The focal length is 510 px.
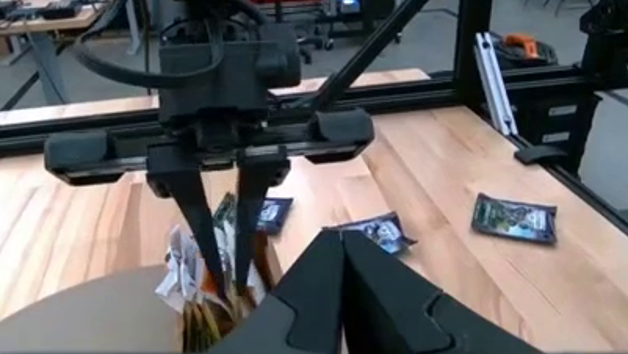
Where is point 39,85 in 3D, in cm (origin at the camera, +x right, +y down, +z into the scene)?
(-185.3, -61.9, 333.6)

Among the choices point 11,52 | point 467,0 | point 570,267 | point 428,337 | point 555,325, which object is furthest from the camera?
point 11,52

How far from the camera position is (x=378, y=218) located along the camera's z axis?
50.1cm

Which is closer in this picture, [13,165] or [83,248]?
[83,248]

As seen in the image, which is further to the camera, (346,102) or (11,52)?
(11,52)

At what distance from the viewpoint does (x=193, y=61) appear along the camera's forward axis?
23.6cm

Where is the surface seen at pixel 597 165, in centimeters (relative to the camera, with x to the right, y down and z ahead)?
(128.4, -5.4, 233.2)

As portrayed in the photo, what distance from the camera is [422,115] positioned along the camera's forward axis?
731 millimetres

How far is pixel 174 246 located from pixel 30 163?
1.315 feet

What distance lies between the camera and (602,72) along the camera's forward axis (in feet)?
2.59

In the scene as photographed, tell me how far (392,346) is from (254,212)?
0.714ft

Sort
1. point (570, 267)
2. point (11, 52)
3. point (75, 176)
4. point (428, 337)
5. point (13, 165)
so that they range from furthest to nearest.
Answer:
point (11, 52) > point (13, 165) > point (570, 267) > point (75, 176) > point (428, 337)

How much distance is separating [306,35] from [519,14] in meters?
1.68

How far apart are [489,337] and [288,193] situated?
1.630 ft

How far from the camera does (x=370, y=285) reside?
0.08 metres

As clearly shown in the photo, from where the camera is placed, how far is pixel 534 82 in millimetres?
773

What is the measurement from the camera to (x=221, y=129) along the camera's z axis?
263 millimetres

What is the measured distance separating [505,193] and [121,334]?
0.40 metres

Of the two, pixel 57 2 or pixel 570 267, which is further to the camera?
pixel 57 2

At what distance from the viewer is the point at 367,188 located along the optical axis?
56.2cm

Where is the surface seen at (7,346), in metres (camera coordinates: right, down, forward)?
(-0.231, 0.128, 0.372)

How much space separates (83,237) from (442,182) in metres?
0.38

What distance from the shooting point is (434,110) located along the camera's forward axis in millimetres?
746
